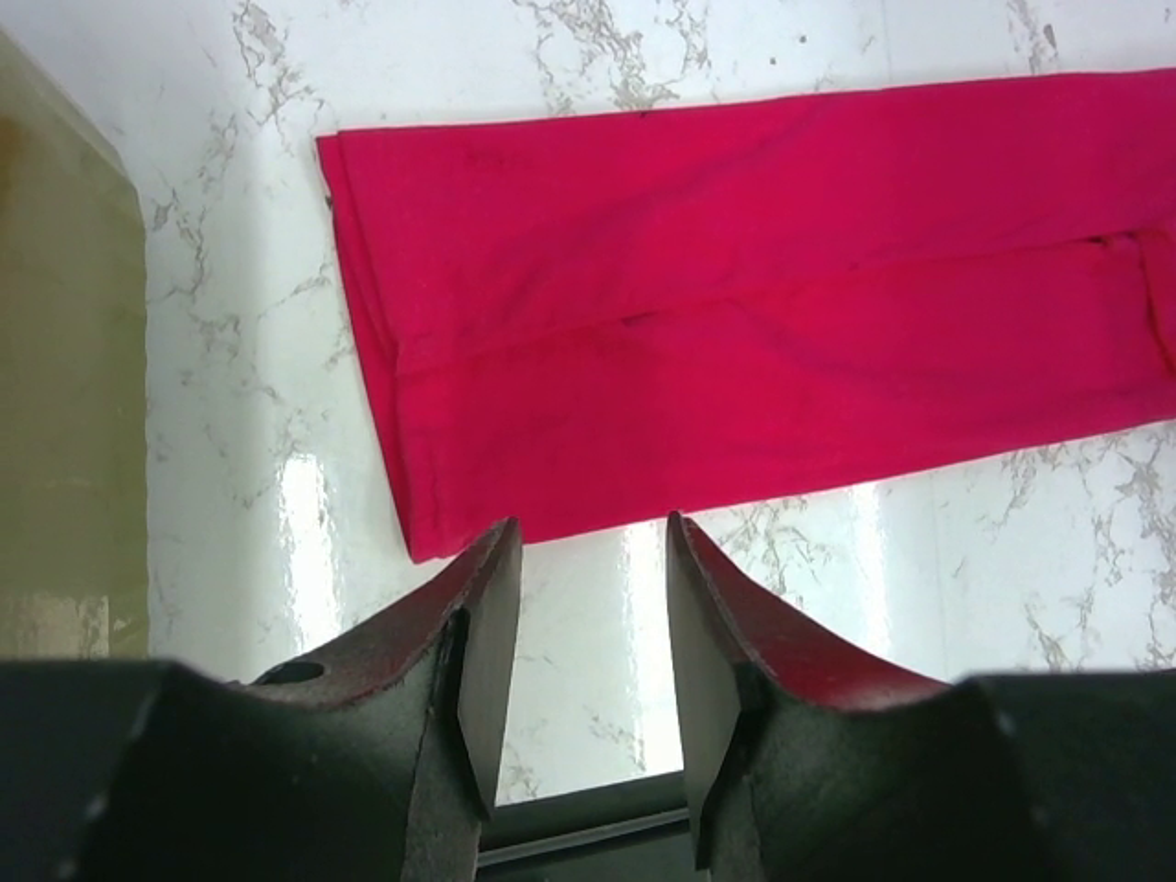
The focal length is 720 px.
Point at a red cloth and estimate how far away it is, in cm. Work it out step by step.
Pixel: (627, 316)
Endpoints: (747, 104), (778, 495)
Size in the image = sqrt((778 - 747)^2 + (495 - 104)^2) = 392 px
Real size: about 20.2 cm
Depth = focal length * real size / size in the image = 720 * 20.2 / 392 = 37.1 cm
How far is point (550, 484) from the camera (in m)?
0.335
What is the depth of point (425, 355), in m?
0.318
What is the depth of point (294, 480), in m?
0.314
